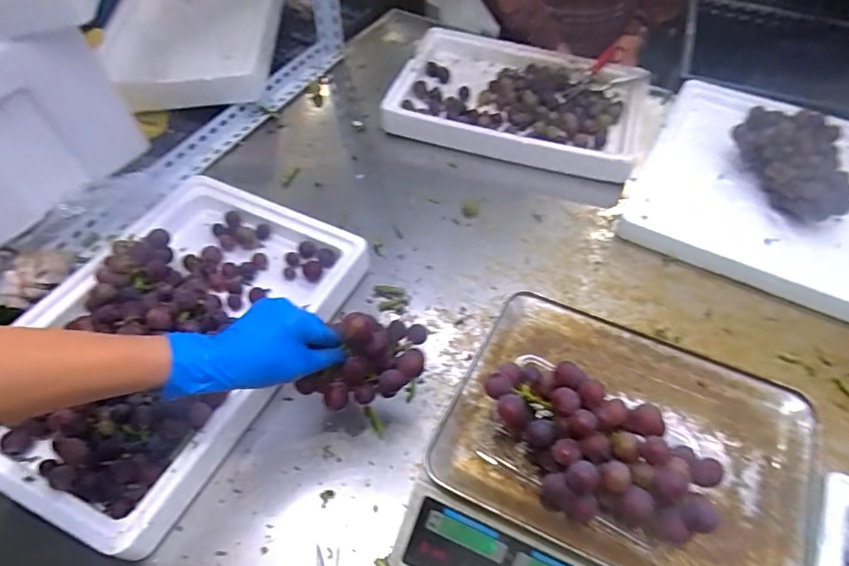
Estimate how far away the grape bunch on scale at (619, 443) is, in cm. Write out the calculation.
Opposite edges: (487, 395), (718, 517)
Actual size ≈ 22.1 cm
Size in pixels = sqrt((718 - 487)^2 + (517 - 395)^2) = 261 px
Focal length ≈ 490 px
Distance from the camera = focal length * actual size / size in pixels = 490 * 22.1 / 261 = 41.5 cm
